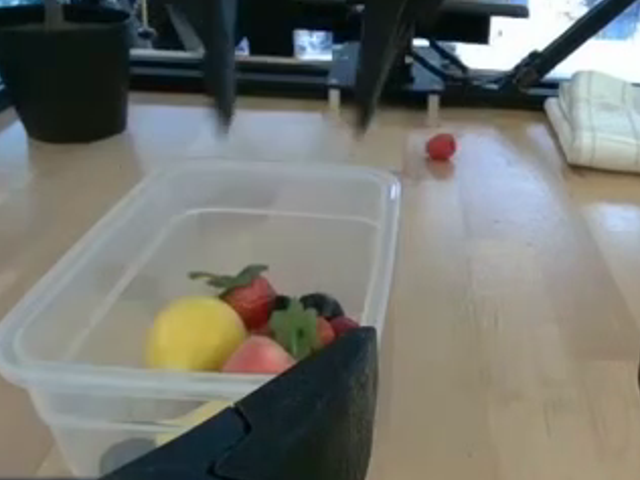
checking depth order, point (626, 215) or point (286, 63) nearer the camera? Point (626, 215).
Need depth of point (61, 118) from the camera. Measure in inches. Around 23.0 in.
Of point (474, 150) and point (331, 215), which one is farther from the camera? Point (474, 150).
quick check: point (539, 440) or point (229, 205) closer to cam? Point (539, 440).
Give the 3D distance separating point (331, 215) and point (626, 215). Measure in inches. Around 9.9 in.
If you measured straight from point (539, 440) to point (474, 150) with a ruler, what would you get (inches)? Around 14.0 in.
